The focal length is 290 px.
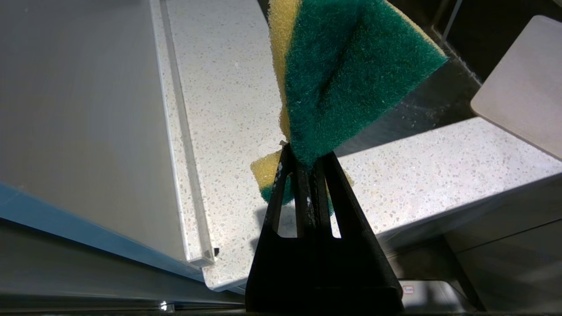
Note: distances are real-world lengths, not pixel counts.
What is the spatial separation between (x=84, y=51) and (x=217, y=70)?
0.264 m

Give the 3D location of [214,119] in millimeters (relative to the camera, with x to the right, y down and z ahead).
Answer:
(-91, -59, 391)

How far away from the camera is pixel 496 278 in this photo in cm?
85.2

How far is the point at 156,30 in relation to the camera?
402mm

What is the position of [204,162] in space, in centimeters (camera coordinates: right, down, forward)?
(-9.7, 0.0, 36.0)

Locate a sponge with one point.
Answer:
(346, 78)

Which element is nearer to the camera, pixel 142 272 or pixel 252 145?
pixel 142 272

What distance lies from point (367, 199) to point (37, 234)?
0.291m

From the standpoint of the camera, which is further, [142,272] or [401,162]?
[401,162]

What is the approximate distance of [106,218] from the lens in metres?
0.146

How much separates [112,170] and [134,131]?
0.205 ft

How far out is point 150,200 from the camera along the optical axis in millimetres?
215

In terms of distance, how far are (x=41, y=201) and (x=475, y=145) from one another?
16.96 inches

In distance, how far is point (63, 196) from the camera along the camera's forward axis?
118 millimetres

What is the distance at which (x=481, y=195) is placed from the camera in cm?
32.9

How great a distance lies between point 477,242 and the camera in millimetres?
890

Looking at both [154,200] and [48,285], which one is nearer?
[48,285]

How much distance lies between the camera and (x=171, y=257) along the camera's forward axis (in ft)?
0.732
